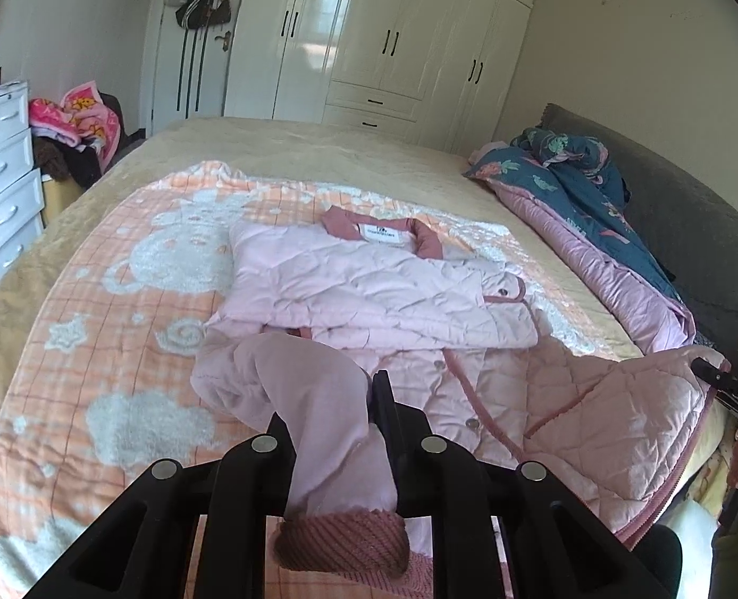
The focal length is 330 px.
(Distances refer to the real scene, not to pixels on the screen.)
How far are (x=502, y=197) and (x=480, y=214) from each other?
31.5 centimetres

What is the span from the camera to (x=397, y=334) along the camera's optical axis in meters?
0.390

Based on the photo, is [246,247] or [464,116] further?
[464,116]

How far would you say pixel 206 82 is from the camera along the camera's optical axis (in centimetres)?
226.9

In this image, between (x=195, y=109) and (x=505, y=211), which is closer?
(x=505, y=211)

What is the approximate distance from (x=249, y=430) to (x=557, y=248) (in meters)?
1.057

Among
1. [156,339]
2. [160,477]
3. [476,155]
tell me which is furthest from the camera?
[476,155]

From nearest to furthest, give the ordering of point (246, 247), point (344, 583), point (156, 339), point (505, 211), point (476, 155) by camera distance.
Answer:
point (344, 583)
point (156, 339)
point (246, 247)
point (505, 211)
point (476, 155)

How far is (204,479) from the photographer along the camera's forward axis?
0.218 feet

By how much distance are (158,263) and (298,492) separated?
1.585 ft

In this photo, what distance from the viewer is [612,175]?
1221mm

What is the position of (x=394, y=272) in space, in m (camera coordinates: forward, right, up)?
(0.440, 0.034, 0.036)

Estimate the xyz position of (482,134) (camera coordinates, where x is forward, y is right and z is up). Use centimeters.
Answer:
(269.8, 109.6, 156.0)

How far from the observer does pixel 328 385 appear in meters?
0.105

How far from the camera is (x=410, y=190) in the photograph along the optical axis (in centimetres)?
99.5

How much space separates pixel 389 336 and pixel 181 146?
3.266ft

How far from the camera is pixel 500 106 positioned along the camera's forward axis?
8.279ft

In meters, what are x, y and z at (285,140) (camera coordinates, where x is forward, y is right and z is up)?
(1.170, -0.323, 0.637)

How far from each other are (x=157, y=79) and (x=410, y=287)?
3.383 metres

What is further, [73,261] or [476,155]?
[476,155]

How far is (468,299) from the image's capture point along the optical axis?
0.459 meters

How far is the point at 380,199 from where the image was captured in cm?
80.7

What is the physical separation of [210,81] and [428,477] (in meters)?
3.346
